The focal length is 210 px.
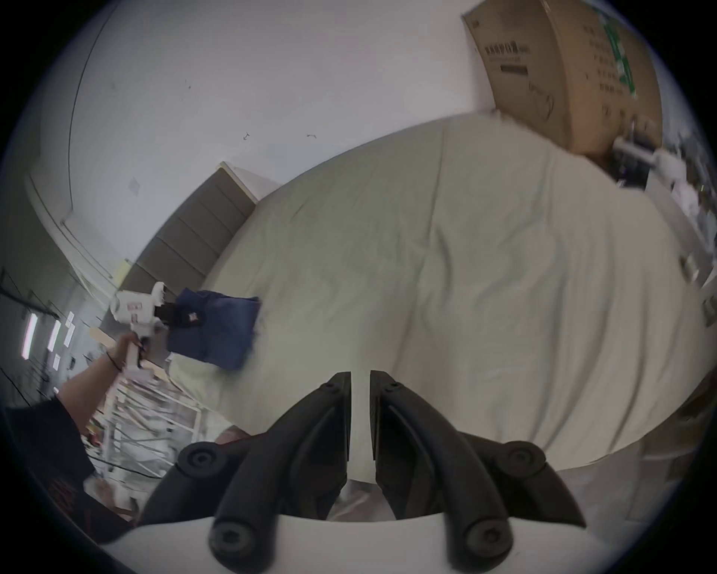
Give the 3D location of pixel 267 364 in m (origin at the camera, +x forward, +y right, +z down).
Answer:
(0.355, -0.170, 0.144)

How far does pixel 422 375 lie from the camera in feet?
0.762

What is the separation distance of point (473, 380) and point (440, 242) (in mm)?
220

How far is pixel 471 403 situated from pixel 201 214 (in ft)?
4.281

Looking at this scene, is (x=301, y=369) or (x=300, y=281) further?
(x=300, y=281)

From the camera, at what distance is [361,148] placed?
87.1 cm

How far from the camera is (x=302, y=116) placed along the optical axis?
0.826 metres

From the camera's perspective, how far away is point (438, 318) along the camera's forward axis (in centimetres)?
26.3

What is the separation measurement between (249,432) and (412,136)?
104.3cm

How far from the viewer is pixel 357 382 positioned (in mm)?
263

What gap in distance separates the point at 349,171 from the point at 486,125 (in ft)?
1.846

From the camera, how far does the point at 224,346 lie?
39.0 centimetres

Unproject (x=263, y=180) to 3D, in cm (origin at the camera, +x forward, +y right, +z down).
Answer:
(116.5, -60.9, -68.4)

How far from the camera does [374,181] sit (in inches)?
22.55

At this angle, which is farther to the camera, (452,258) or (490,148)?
(490,148)

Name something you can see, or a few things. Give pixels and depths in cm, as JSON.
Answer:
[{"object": "shirt", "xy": [216, 331], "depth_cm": 39.8}]

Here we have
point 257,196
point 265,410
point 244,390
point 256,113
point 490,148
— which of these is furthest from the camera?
point 257,196

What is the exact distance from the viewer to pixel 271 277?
0.523 meters
